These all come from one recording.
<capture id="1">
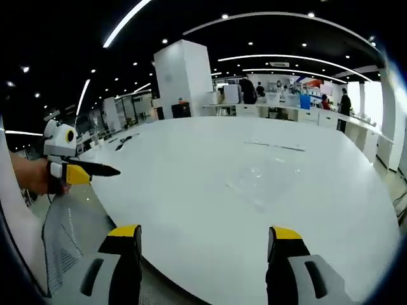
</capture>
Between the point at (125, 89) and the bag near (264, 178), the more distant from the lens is the point at (125, 89).
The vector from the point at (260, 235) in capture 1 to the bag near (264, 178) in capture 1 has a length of 0.18 m.
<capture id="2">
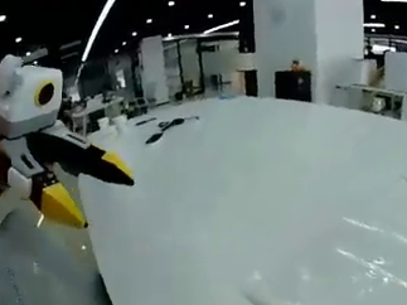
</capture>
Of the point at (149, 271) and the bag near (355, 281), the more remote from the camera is the point at (149, 271).
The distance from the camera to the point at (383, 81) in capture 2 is 2.13 m.
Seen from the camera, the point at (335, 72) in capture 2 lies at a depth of 2.71 m.
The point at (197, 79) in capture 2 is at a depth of 6.34 m.
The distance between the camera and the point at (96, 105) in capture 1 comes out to 4.19 m.
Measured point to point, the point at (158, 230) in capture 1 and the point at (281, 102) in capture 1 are 2.85 m apart.
